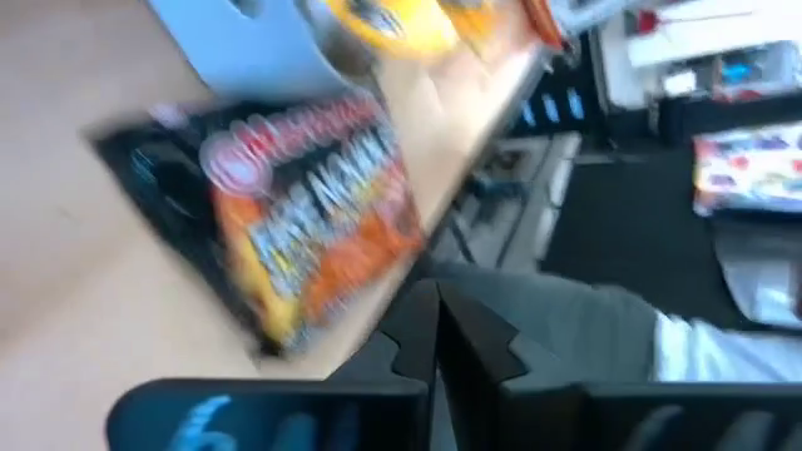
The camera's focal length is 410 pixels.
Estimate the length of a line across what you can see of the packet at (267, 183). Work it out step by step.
Real size ≈ 11.8 cm
Endpoints: (184, 256), (370, 95)
Apparent size = √((370 - 184)² + (256 - 95)²) = 246 px
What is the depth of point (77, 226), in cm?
14.4
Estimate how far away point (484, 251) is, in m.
2.29
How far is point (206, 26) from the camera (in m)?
0.17
